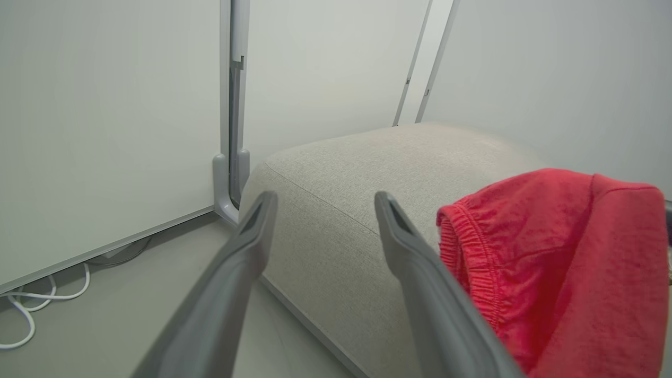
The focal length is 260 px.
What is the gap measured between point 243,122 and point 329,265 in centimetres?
52.0

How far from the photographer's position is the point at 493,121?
118.8cm

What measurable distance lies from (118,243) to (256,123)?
1.506ft

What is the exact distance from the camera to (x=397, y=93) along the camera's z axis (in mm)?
1375

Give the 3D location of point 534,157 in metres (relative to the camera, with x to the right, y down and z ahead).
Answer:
(0.678, -0.107, 0.867)

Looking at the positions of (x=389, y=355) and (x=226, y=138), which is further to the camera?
(x=226, y=138)

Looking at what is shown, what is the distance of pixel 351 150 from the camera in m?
0.55

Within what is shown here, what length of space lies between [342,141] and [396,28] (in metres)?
0.79

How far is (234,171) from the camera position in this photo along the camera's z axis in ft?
2.55

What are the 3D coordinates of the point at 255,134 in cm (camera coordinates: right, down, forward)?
(-24.4, -16.6, 78.4)

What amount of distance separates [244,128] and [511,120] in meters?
1.14

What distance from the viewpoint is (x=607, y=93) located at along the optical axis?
0.92 m

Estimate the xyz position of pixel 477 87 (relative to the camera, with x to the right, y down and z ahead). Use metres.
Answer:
(0.663, -0.476, 1.188)

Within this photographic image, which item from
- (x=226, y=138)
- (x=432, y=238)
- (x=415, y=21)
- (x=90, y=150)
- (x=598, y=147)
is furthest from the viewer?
(x=415, y=21)

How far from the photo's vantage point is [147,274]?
0.62m

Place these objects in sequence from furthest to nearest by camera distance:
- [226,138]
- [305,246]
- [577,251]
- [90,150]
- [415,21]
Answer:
[415,21]
[226,138]
[90,150]
[305,246]
[577,251]

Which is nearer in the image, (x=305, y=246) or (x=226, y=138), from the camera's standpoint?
(x=305, y=246)

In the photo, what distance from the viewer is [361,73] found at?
1.05 metres

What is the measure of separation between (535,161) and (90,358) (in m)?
1.21

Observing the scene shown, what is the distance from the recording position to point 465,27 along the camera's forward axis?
1.14 meters

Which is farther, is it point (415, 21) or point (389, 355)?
point (415, 21)

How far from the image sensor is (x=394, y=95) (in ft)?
4.45

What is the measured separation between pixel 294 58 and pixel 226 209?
1.629 ft
